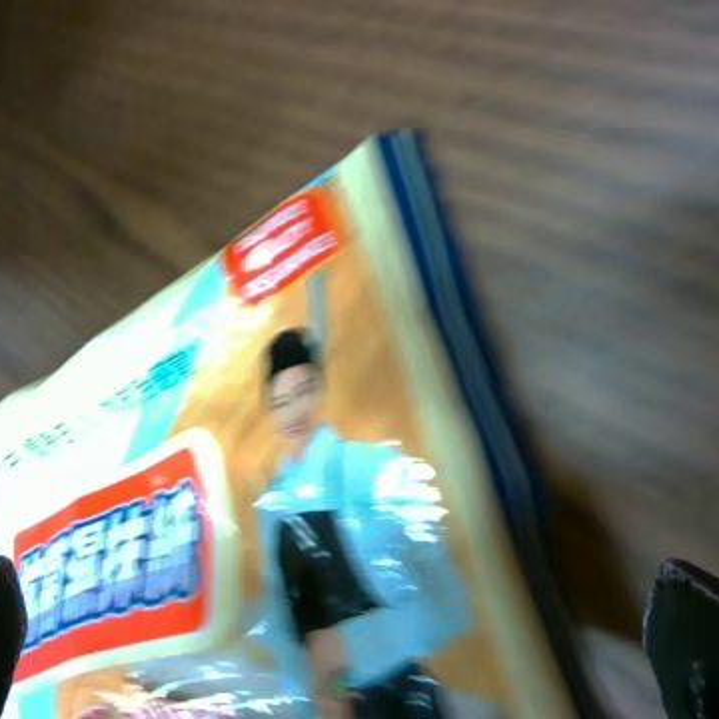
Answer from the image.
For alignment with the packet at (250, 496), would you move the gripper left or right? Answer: left
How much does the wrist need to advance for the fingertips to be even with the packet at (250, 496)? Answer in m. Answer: around 0.043 meters
